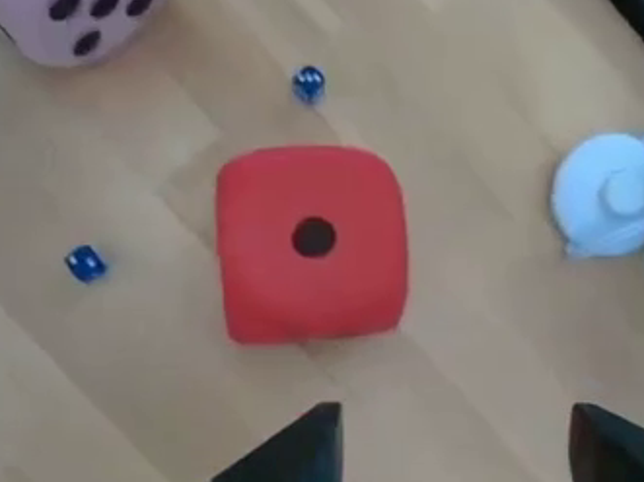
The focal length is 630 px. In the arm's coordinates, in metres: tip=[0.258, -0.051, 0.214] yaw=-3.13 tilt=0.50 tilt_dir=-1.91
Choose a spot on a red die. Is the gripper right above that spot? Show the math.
Red die: pixel (310, 240)
Where the gripper would land: (344, 402)
Gap right in the image ≈ -0.023 m
Gap up in the image ≈ 0.067 m
Image right, in the arm's axes = (cos(yaw), sin(yaw)) = (cos(-3.13), sin(-3.13)) = (-1.000, -0.012)
Image up, in the arm's axes = (-sin(yaw), cos(yaw)) = (0.012, -1.000)
Move = gap right × image right + gap up × image up = -0.023 × (-1.000, -0.012) + 0.067 × (0.012, -1.000) = (0.024, -0.067) m
Goal = tip + move = (0.258, -0.051) + (0.024, -0.067) = (0.282, -0.118) m
Length of the move = √(0.024² + (-0.067)²) = 0.071 m
Lined up (within 0.02 m)? 0.071 ≥ 0.02, so no
